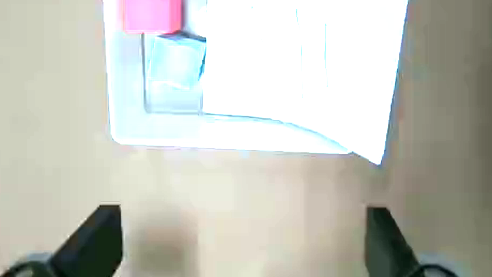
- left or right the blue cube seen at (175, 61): left
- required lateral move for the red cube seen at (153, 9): left
